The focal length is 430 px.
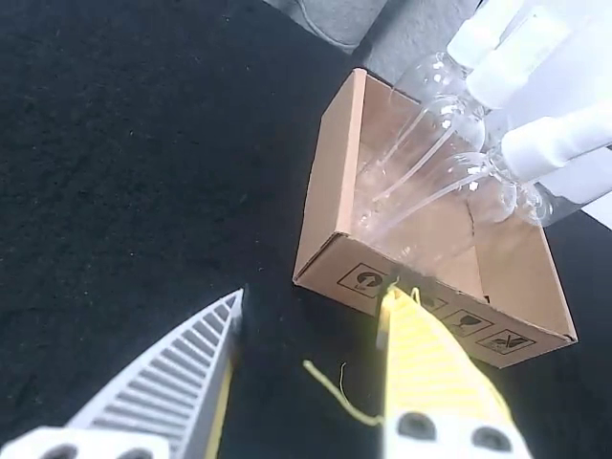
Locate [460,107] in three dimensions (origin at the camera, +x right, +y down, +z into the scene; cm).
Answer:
(8.7, -6.2, 23.1)

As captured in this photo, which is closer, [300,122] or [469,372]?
[469,372]

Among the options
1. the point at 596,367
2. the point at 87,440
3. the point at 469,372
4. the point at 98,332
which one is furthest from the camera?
the point at 596,367

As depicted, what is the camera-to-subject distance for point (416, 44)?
21.45 inches

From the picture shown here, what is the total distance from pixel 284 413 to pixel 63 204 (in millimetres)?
139

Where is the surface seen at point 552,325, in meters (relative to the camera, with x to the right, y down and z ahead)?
(0.144, 0.057, 0.245)

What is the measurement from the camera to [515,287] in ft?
0.924

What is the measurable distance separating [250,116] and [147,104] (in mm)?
67

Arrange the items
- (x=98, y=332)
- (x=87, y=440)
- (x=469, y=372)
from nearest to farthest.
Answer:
(x=87, y=440)
(x=469, y=372)
(x=98, y=332)

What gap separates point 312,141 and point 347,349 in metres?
0.150

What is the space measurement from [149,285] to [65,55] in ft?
0.494

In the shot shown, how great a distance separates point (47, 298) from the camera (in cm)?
17.6

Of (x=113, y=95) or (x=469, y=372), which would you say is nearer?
(x=469, y=372)

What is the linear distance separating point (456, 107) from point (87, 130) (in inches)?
7.71

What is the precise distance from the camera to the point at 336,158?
246mm

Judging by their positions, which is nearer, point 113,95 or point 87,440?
point 87,440

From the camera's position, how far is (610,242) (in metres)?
0.445

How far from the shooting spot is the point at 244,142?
0.278 meters

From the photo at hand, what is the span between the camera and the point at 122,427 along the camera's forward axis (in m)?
0.075

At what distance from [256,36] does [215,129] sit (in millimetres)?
123

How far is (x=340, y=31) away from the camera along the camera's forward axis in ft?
1.887

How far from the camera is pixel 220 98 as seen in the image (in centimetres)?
29.1

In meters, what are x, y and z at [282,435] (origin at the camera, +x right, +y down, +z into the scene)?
(-0.006, 0.092, 0.190)
